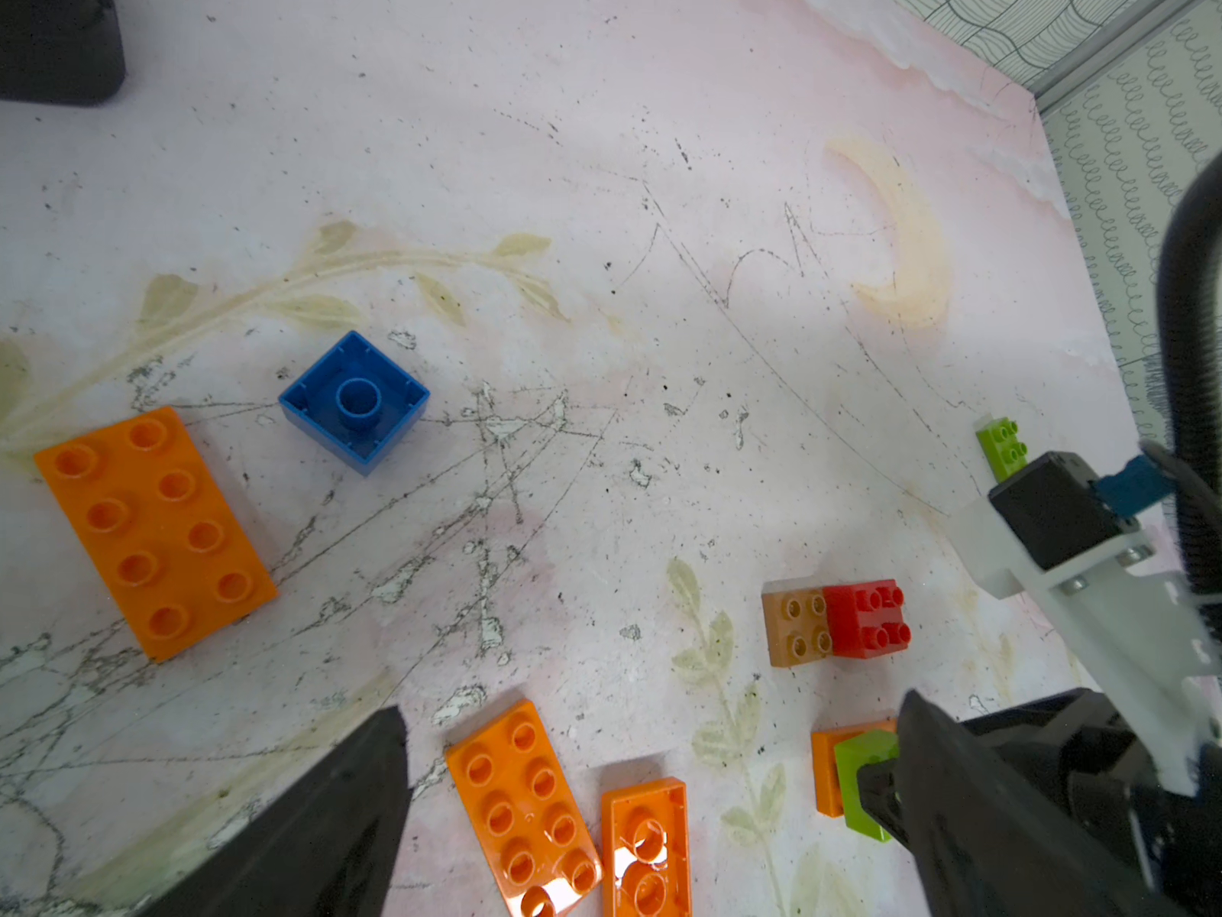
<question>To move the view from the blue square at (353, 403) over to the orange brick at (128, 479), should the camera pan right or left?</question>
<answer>left</answer>
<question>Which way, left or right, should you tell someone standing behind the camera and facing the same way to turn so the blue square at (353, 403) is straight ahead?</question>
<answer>left</answer>
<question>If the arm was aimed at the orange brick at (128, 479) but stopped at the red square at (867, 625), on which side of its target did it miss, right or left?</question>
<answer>right</answer>
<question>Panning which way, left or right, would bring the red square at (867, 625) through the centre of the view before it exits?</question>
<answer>right</answer>
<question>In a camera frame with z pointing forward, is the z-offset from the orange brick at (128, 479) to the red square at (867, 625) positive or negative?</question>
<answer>positive</answer>
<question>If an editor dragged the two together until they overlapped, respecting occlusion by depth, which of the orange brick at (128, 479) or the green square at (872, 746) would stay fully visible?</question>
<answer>the orange brick</answer>
